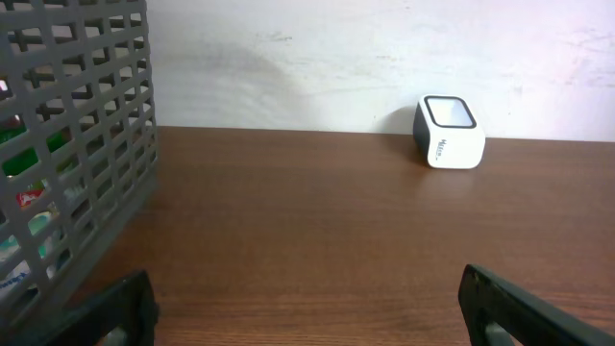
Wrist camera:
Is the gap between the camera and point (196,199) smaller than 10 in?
no
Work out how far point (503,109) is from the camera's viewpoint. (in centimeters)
61.0 cm
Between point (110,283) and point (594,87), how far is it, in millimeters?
830 mm
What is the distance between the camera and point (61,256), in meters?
0.251 m
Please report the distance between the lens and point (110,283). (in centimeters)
29.2 cm
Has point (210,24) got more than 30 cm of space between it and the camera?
yes
